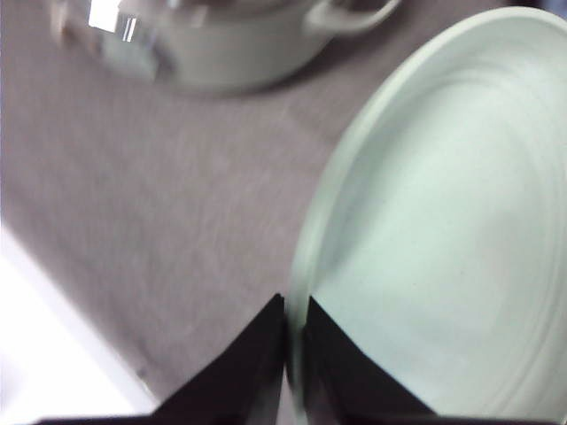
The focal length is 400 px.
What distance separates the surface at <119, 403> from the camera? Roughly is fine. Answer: About 32 cm
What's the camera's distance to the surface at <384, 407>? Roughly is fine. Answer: About 7 cm
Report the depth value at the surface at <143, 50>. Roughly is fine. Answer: About 26 cm
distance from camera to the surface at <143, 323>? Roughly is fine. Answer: About 33 cm
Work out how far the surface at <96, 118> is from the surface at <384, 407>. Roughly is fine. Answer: About 34 cm
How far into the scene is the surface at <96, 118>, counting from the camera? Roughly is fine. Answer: About 34 cm
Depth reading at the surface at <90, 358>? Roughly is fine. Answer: About 32 cm
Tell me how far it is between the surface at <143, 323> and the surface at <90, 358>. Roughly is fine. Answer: About 5 cm
